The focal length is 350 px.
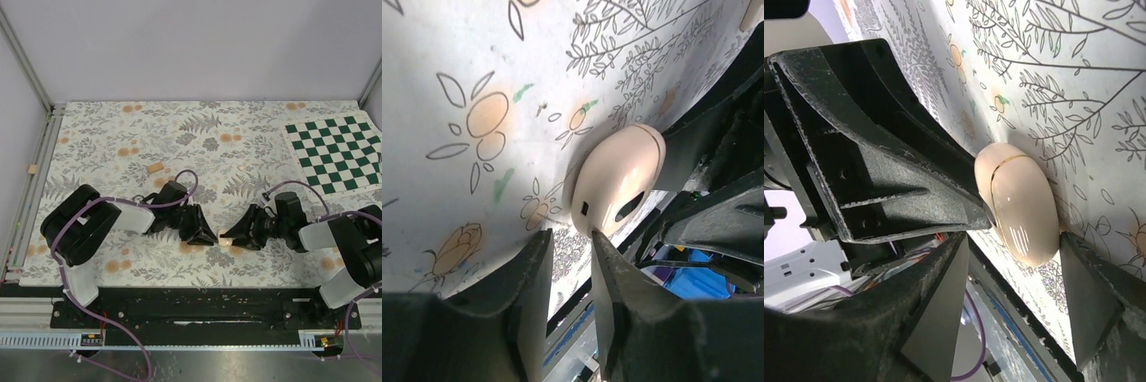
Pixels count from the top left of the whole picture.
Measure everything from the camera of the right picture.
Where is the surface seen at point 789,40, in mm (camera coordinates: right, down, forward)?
(-85, -79, 199)

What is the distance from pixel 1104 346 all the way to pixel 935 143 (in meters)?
0.14

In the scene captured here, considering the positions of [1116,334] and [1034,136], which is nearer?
[1116,334]

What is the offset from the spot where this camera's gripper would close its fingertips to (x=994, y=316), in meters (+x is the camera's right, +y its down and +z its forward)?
(0.026, 0.141, 0.290)

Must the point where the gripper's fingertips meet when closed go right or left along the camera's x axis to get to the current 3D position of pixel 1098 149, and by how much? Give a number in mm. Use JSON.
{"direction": "right", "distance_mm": 17}

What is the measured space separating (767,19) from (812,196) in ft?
0.30

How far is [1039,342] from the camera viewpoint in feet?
0.93

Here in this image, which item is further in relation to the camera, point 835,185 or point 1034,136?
point 835,185

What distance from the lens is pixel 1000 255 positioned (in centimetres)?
28.3

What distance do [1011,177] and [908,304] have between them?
0.07 m

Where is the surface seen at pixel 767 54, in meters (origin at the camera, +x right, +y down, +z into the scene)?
(-0.092, -0.069, 0.192)

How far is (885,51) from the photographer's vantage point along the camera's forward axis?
209mm

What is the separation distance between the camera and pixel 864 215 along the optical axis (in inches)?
7.76

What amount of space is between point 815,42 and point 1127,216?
19.3 cm

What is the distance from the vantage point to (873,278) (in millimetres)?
520

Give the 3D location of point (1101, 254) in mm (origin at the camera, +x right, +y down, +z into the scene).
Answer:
(55, 24, 123)

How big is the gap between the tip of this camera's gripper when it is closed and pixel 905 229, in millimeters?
70

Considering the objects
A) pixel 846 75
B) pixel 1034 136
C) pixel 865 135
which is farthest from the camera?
pixel 846 75

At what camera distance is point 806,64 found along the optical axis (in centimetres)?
17.2

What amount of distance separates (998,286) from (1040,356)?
0.08m

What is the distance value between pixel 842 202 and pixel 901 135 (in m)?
0.05

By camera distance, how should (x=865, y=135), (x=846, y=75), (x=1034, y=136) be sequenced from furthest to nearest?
(x=846, y=75), (x=865, y=135), (x=1034, y=136)

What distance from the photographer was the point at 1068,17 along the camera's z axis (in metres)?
0.09

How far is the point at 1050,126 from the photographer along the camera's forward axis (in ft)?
0.39

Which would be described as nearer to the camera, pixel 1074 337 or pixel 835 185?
pixel 1074 337

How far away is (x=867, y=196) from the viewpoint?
0.621ft

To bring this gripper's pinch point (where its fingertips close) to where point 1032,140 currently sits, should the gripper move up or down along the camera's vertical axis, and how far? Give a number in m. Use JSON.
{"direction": "up", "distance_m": 0.040}
